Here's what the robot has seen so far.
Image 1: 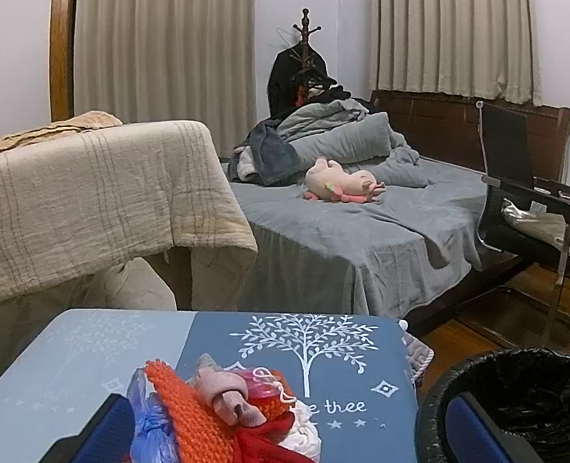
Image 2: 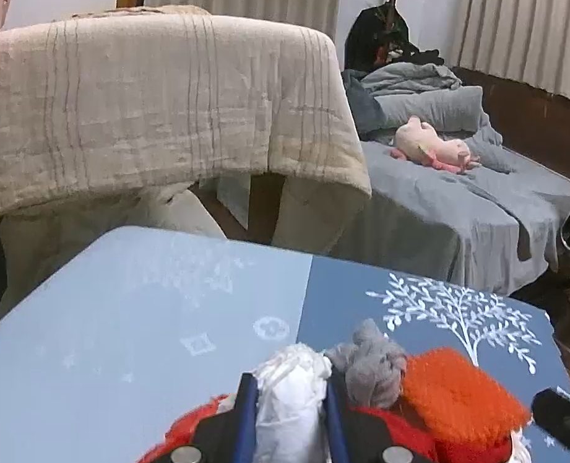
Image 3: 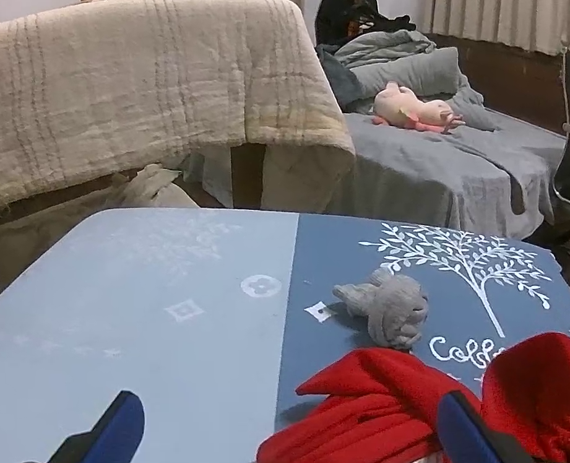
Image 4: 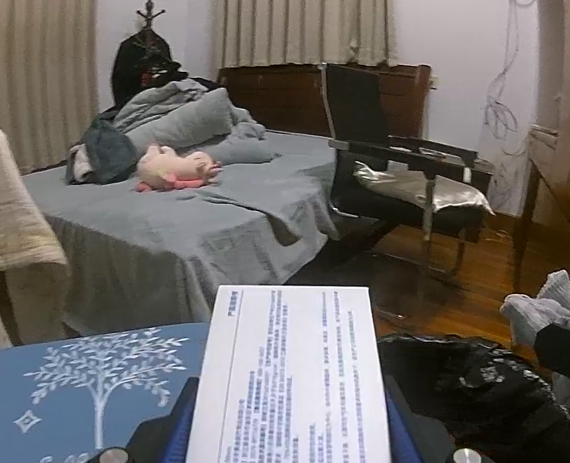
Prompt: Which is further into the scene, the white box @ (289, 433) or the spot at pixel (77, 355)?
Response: spot at pixel (77, 355)

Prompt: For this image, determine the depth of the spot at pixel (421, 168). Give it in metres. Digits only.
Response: 1.1

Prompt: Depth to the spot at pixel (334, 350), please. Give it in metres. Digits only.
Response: 0.1

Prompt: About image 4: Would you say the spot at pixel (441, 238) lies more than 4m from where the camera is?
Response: No.

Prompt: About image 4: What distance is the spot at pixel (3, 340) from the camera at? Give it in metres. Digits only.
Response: 1.2

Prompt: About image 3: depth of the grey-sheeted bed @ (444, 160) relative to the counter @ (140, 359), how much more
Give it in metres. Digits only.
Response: 0.7

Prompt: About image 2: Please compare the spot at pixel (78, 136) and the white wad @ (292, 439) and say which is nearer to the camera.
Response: white wad @ (292, 439)

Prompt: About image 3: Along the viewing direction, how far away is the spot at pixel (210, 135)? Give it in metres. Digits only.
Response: 0.6

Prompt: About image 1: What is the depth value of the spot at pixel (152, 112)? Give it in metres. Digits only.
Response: 2.6

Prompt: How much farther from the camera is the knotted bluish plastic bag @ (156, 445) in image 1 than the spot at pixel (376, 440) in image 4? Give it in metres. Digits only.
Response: 0.2

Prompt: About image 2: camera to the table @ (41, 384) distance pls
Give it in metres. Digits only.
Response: 0.2

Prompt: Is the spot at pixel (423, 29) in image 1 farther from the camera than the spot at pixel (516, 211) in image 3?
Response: Yes.

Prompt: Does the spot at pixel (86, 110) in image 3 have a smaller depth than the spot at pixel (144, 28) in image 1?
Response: Yes.

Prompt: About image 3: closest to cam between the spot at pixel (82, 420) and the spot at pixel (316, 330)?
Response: spot at pixel (82, 420)

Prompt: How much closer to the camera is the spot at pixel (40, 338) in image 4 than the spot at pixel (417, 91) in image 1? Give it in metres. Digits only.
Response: 2.2

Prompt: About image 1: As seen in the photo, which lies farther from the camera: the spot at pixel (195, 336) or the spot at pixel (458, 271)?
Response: spot at pixel (458, 271)

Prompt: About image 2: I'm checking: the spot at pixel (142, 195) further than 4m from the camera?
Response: No.

